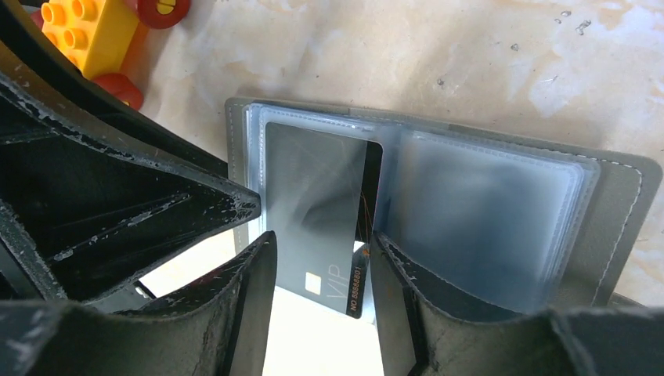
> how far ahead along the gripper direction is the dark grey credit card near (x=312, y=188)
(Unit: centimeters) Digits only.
1.5
